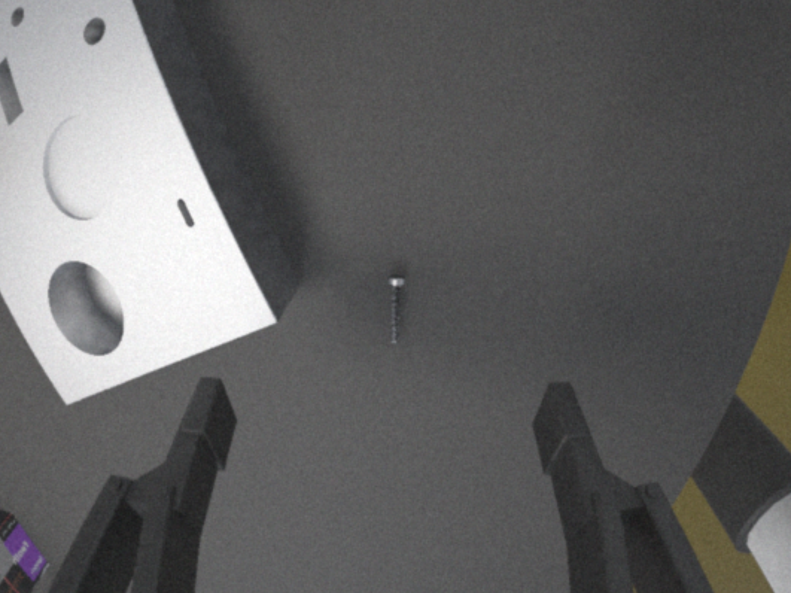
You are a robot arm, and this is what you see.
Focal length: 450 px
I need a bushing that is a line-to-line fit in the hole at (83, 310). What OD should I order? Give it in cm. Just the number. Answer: 4.6
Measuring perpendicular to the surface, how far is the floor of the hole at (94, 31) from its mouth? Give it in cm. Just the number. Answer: 1.1
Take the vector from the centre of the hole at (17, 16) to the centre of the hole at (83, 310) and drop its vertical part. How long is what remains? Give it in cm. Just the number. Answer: 13.8
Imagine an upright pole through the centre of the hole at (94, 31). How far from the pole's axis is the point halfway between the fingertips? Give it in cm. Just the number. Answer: 17.4
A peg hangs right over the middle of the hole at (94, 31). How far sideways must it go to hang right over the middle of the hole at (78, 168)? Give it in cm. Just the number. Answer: 5.5
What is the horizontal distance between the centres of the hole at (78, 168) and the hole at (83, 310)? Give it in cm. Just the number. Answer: 6.3
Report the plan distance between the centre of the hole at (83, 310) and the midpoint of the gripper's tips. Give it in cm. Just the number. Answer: 13.7
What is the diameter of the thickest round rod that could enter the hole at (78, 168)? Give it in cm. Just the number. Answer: 4.3
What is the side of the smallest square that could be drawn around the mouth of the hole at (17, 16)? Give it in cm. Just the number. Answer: 0.9
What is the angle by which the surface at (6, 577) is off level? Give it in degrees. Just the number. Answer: 90
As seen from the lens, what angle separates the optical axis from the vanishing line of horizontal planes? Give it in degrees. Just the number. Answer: 68
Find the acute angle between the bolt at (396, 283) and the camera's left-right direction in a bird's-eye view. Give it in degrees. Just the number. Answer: 88
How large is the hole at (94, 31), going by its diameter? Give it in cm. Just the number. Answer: 1.2
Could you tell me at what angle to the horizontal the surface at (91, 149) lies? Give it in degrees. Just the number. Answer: 0
